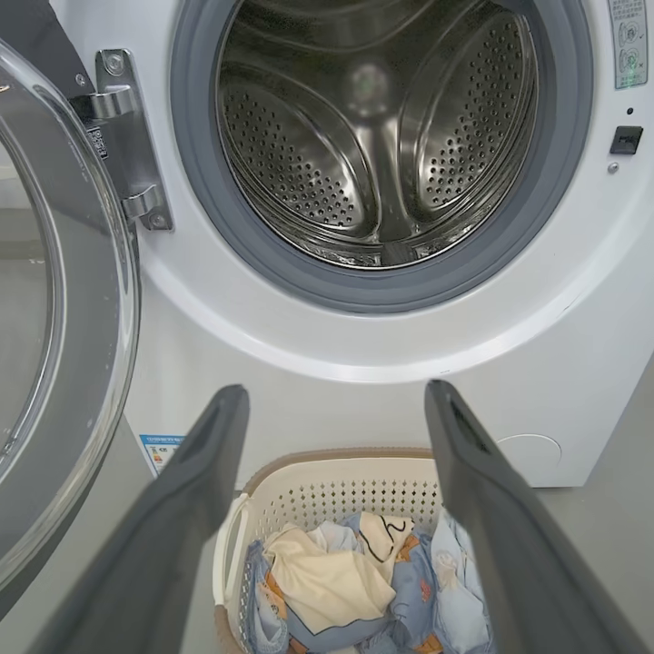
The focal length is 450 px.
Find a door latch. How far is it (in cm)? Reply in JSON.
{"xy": [110, 110], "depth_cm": 30.0}
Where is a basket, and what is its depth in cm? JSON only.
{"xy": [316, 487], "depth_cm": 49.8}
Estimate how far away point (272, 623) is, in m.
0.378
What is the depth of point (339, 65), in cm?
59.8
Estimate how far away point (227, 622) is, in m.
0.347
